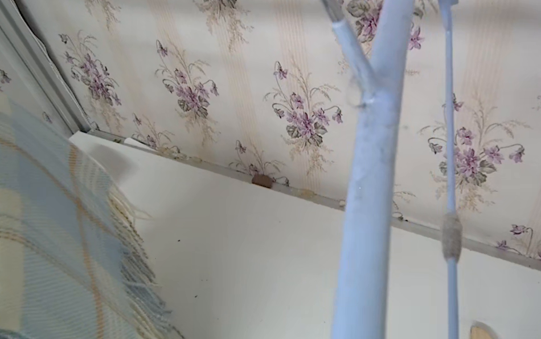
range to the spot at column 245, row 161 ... 68.3 centimeters.
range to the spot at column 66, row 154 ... 39.2 centimeters.
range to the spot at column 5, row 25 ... 72.4 centimeters.
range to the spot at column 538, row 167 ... 40.4 centimeters.
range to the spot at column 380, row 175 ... 8.1 centimeters.
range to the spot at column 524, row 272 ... 45.3 centimeters.
